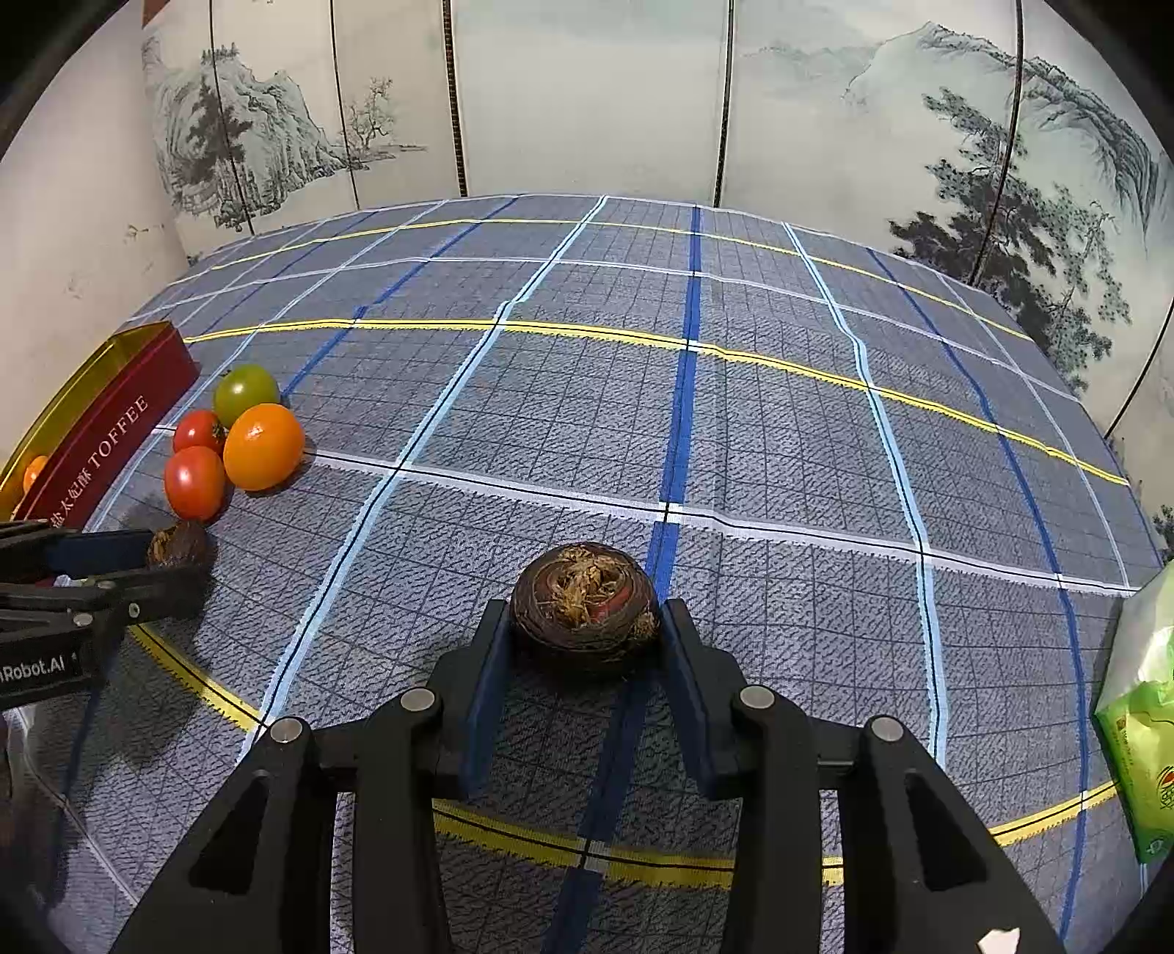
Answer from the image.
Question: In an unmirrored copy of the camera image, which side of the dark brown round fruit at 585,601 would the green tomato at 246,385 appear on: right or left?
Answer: left

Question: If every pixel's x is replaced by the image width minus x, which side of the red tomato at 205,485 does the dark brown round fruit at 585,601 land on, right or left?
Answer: left

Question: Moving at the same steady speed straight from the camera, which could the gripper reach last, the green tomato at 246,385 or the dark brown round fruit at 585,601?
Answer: the green tomato

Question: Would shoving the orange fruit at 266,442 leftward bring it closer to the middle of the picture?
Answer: no

